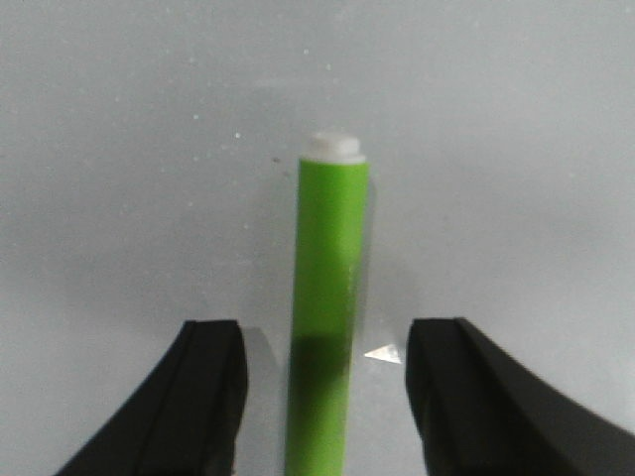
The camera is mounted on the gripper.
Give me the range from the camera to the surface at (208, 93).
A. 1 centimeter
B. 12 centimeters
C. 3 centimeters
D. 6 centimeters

B

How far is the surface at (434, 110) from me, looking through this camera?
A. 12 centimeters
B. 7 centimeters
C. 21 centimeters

A

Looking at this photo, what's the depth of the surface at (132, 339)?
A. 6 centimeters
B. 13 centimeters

B

